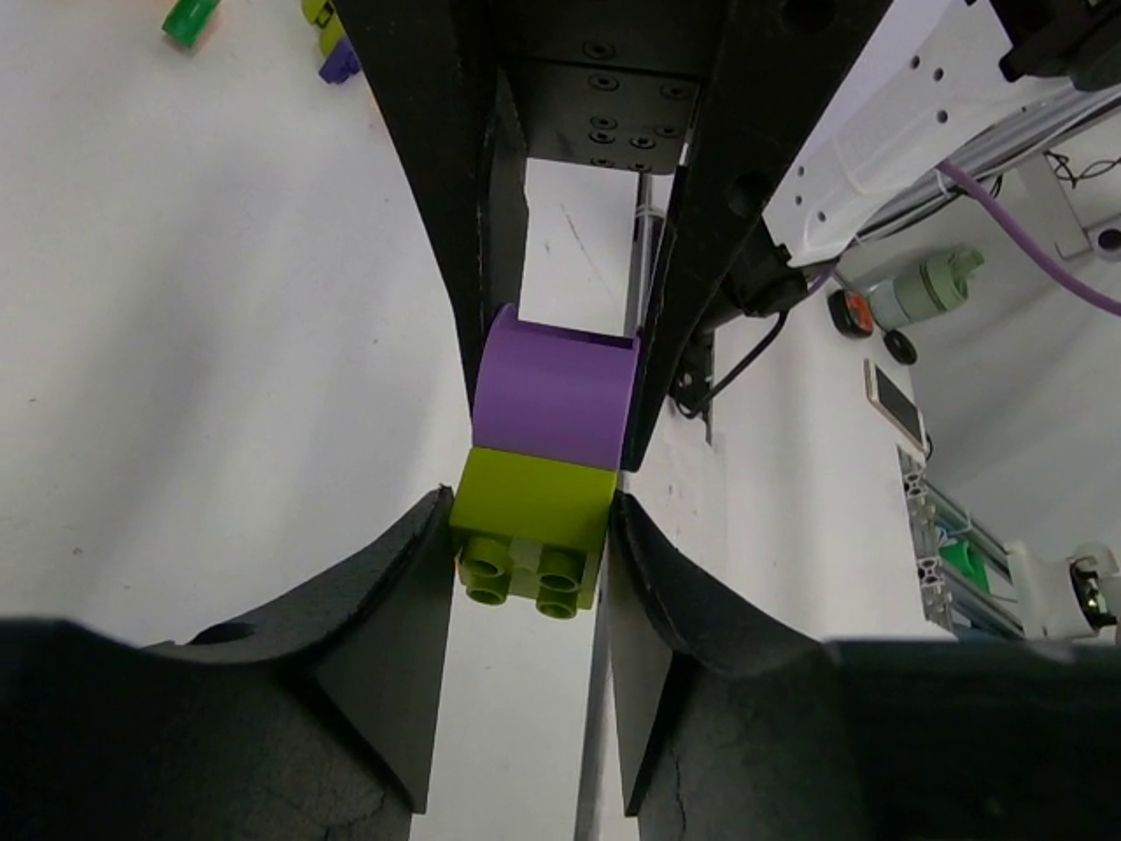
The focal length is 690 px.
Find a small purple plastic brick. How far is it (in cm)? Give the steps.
Location: (554, 384)
Edge pixels: (480, 374), (629, 401)
Apparent size = sqrt((629 - 480)^2 + (401 - 374)^2) = 151 px
Real size ≈ 3.0 cm
Distance from the camera = focal length * real size / apparent size = 690 * 3.0 / 151 = 13.7 cm
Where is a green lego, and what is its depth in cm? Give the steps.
Location: (528, 515)
Edge pixels: (515, 594), (541, 460)
Apparent size = sqrt((541 - 515)^2 + (594 - 460)^2) = 136 px
Real size ≈ 2.9 cm
Distance from the camera = focal length * real size / apparent size = 690 * 2.9 / 136 = 14.7 cm
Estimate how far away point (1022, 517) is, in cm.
160.3
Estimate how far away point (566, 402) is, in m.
0.14
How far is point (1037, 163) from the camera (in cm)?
77.0
